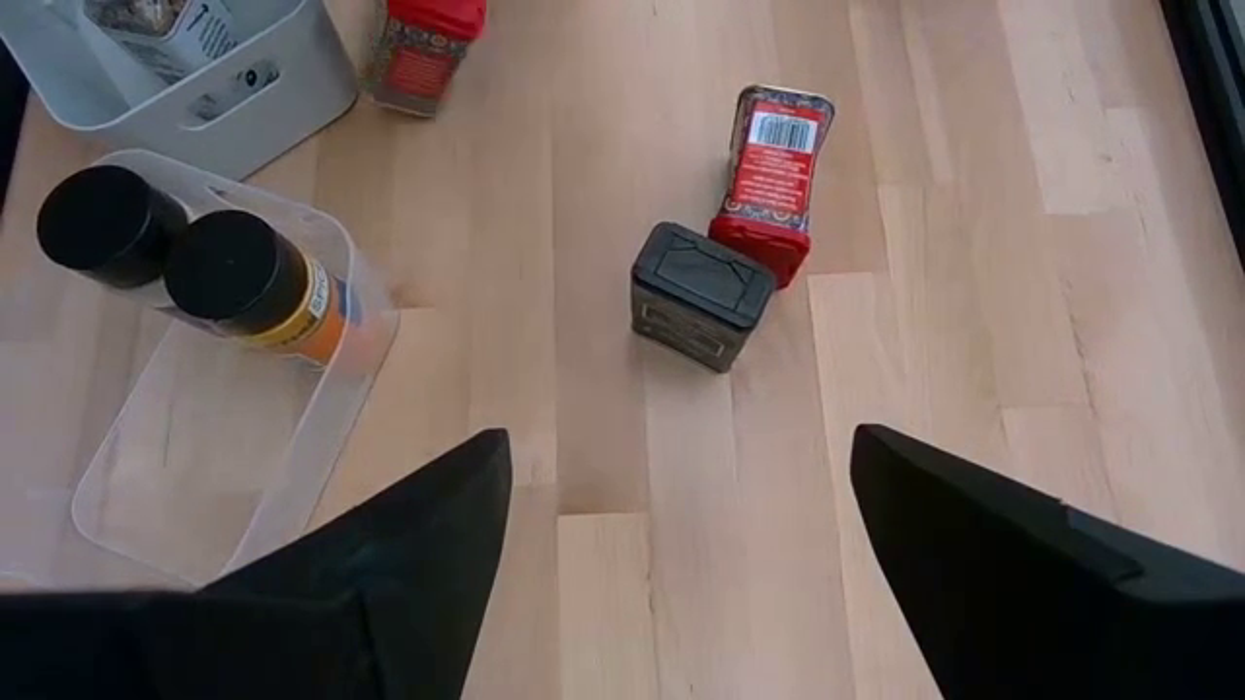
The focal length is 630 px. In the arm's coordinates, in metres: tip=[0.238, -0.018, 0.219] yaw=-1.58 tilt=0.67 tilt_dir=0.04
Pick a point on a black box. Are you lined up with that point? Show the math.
Black box: at (703, 288)
Going straight down, the gripper lands at: (657, 518)
Error right in the picture ≈ 0.019 m
Error up in the picture ≈ 0.089 m
Picture right, in the arm's axes = (cos(yaw), sin(yaw)) = (cos(-1.58), sin(-1.58)) = (-0.009, -1.000)
Picture up, in the arm's axes = (-sin(yaw), cos(yaw)) = (1.000, -0.009)
Move = error right × picture right + error up × picture up = 0.019 × (-0.009, -1.000) + 0.089 × (1.000, -0.009) = (0.089, -0.020) m
Target = tip + move = (0.238, -0.018) + (0.089, -0.020) = (0.327, -0.038) m
Distance to move = √(0.089² + (-0.020)²) = 0.091 m
Lined up (within 0.02 m)? 0.091 ≥ 0.02, so no
